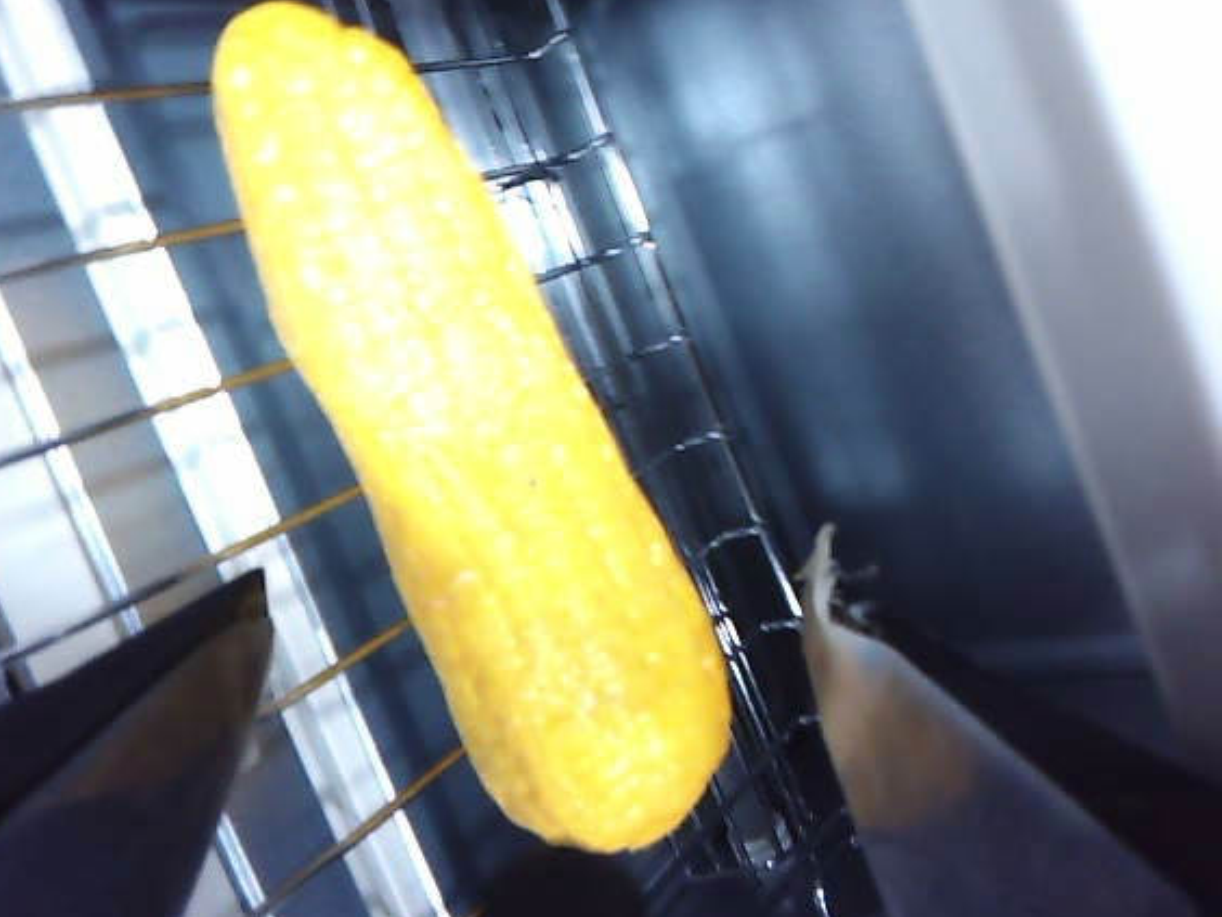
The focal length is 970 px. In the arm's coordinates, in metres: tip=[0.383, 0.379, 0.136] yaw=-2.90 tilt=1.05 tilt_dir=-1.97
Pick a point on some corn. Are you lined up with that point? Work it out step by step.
Corn: pixel (464, 451)
Spot straight below the gripper: (545, 595)
Error right in the image: about -0.012 m
Error up in the image: about 0.018 m
Image right, in the arm's axes = (cos(yaw), sin(yaw)) = (cos(-2.90), sin(-2.90)) = (-0.971, -0.239)
Image up, in the arm's axes = (-sin(yaw), cos(yaw)) = (0.239, -0.971)
Move = error right * image right + error up * image up = -0.012 * (-0.971, -0.239) + 0.018 * (0.239, -0.971) = (0.016, -0.015) m
New position = tip + move = (0.383, 0.379) + (0.016, -0.015) = (0.399, 0.364) m
Distance to move = sqrt(0.016^2 + (-0.015)^2) = 0.022 m
Lined up (within 0.02 m)? 0.022 >= 0.02, so no
